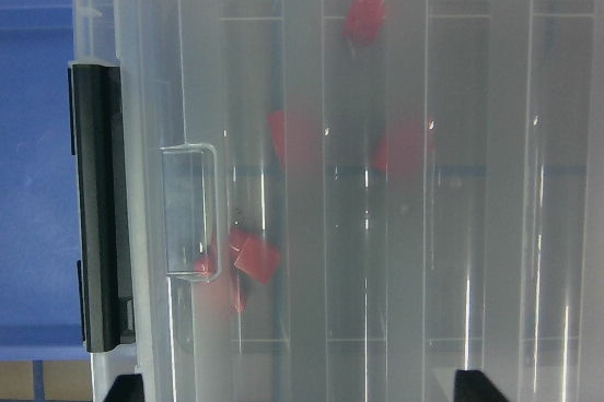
For a 5.4 centimetres opening, is the latch narrow enough? (yes/no)
yes
Along its longest axis, how long is the latch? A rough figure will do.
I'd put the latch at 17 centimetres.
From this vantage point, how far off is the latch? A rough figure will do.
That's 30 centimetres.
